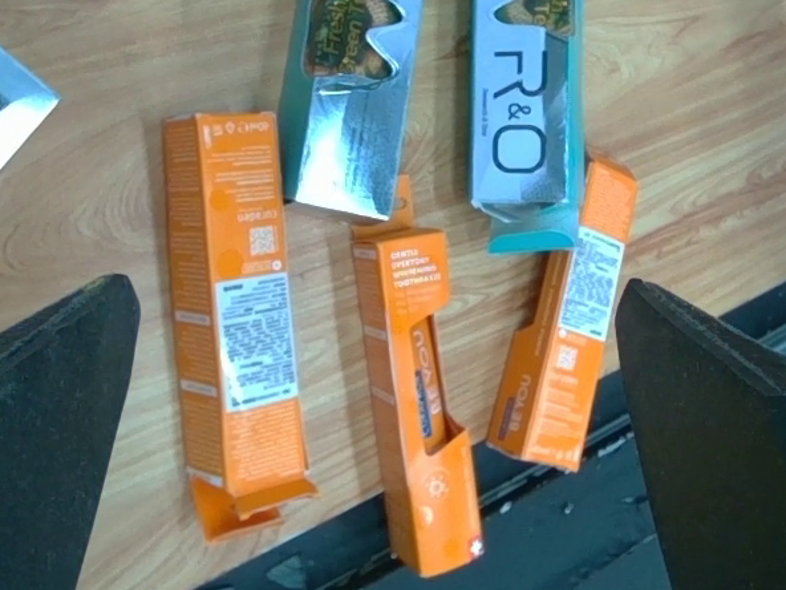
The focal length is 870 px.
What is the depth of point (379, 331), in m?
0.40
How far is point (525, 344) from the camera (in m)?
0.45
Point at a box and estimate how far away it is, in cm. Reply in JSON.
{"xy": [235, 338], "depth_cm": 35.5}
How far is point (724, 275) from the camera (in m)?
0.55
